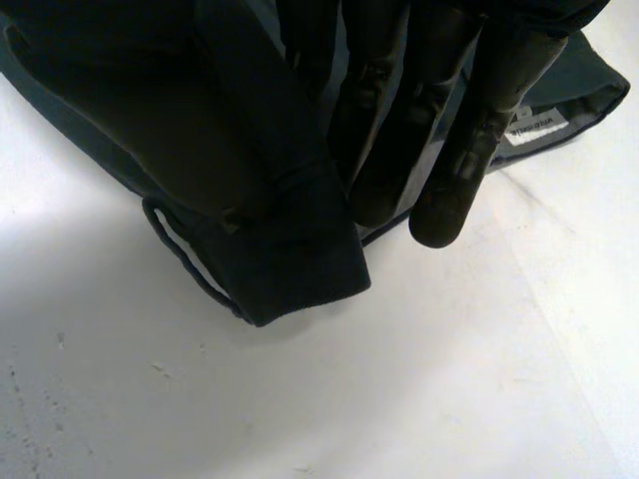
From the camera's viewpoint, the closer of pixel column 21, row 376 and the white label @ column 534, row 125 is pixel column 21, row 376.
The additional distance from the camera to pixel column 387, row 347, beyond pixel column 137, row 359, is 4 centimetres.
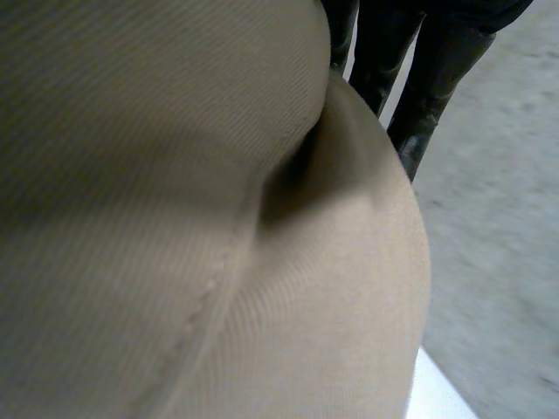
From the camera's viewpoint, the closer of pixel column 507, row 202 and pixel column 386, row 107 is pixel column 507, row 202.
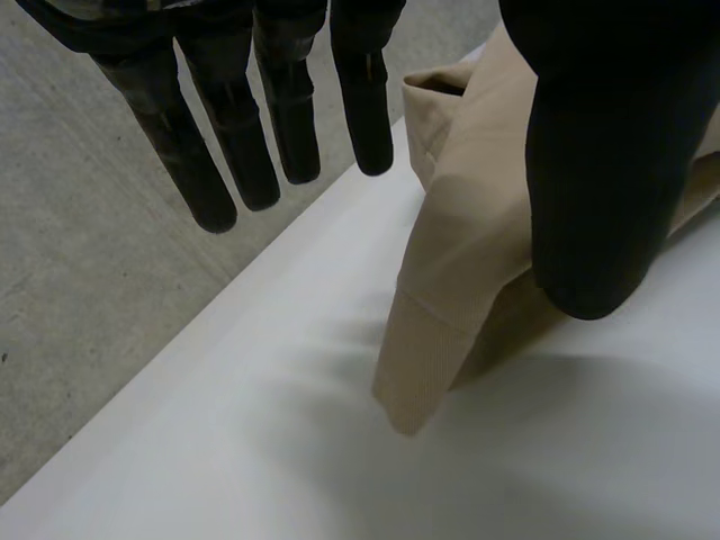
From the camera's viewpoint, the closer of pixel column 254, row 410 and pixel column 464, row 507 is pixel column 464, row 507.
